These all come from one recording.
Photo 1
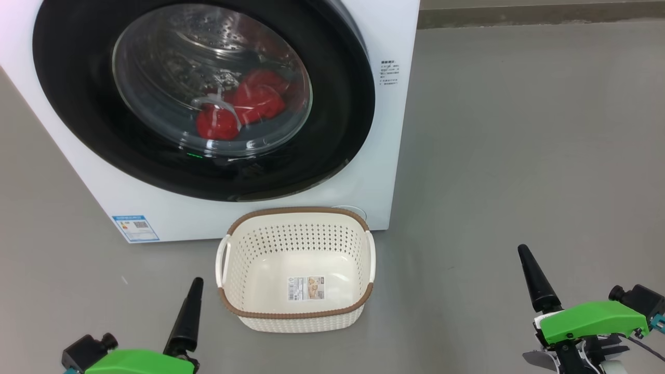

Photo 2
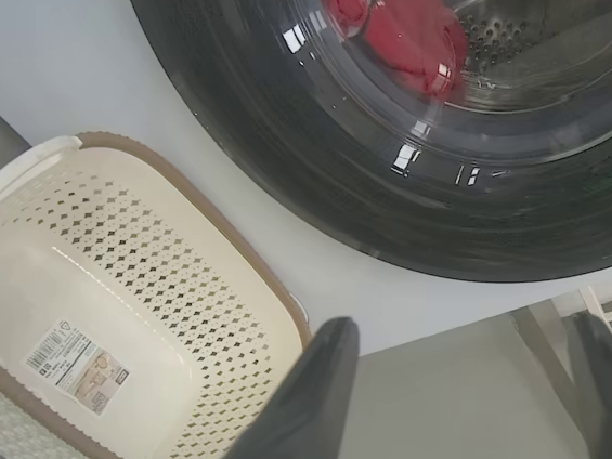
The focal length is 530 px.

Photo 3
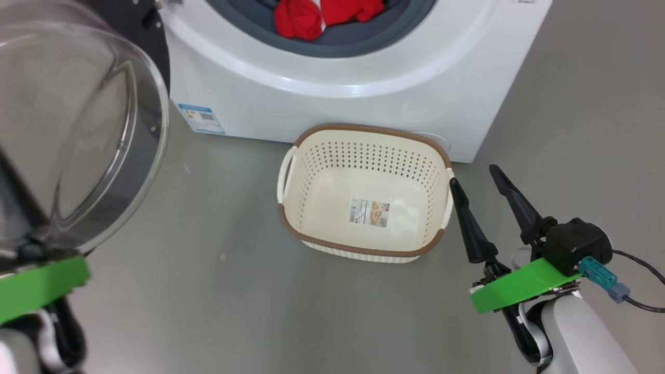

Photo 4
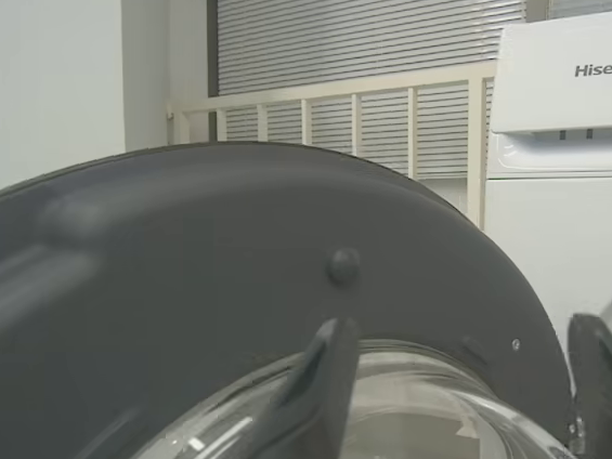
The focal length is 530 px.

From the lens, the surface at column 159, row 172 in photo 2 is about 20.3 inches away.
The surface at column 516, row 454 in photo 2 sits 46.7 inches from the camera.
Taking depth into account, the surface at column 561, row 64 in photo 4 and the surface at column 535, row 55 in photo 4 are 1.0 inches apart.
